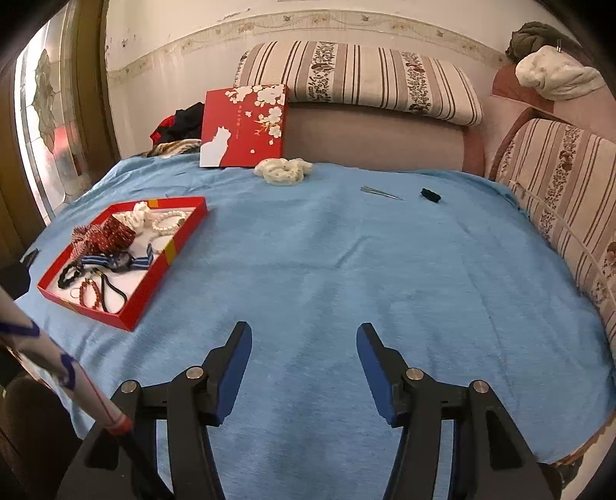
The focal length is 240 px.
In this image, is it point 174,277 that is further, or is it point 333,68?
point 333,68

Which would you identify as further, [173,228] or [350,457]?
[173,228]

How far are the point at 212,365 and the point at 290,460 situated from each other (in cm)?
12.2

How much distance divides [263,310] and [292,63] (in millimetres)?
681

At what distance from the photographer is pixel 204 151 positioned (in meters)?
0.561

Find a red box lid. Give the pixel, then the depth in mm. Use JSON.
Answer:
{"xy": [245, 126], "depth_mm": 525}

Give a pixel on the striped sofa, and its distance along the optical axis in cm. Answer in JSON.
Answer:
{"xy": [358, 80], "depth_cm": 47.6}

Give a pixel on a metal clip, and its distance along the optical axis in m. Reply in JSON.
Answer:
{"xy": [380, 192], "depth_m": 0.453}

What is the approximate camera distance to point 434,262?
29.4 cm

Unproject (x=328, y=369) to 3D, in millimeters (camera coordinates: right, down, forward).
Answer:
(20, 89, 190)

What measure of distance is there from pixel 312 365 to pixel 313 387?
0.85 inches

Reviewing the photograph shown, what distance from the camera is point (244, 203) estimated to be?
0.400 metres

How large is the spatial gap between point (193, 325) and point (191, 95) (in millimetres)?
1073

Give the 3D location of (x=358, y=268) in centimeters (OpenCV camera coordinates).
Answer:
(6.7, 0.4, 28.9)

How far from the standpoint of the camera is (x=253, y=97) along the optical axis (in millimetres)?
491

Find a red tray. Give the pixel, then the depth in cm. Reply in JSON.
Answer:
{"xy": [180, 242], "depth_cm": 31.1}

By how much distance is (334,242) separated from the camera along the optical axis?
1.080ft

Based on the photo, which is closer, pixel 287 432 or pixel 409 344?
pixel 287 432

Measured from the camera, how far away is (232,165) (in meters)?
0.569

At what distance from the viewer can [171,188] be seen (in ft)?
1.574

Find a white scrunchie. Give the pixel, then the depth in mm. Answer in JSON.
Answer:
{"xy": [283, 171], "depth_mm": 478}

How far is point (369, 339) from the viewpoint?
0.099 metres
